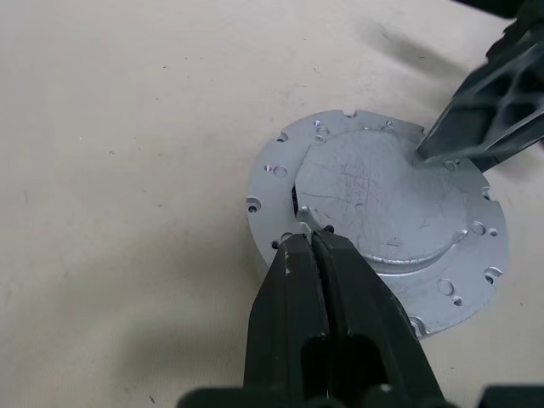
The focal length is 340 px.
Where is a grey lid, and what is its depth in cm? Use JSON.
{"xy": [383, 205], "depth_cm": 11.1}
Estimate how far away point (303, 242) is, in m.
0.10
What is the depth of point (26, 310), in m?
0.11
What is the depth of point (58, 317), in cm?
10.6
